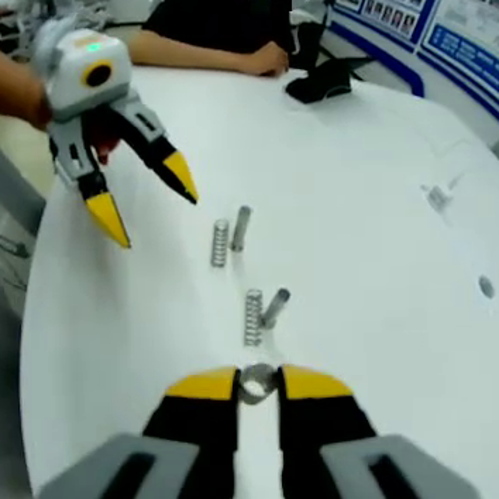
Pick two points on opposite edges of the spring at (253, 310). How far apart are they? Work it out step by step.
Real size ≈ 5.3 cm
Endpoints: (252, 346), (254, 289)
Size in the image = √((254 - 252)² + (346 - 289)²) = 57 px
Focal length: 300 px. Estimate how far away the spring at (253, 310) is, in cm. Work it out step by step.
Depth = focal length × real size / size in the image = 300 × 5.3 / 57 = 27.9 cm
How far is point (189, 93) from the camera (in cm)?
52.5
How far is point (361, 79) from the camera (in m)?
3.116
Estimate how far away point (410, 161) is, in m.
0.532
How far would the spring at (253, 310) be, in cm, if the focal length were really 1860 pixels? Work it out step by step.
Depth = focal length × real size / size in the image = 1860 × 5.3 / 57 = 172.9 cm
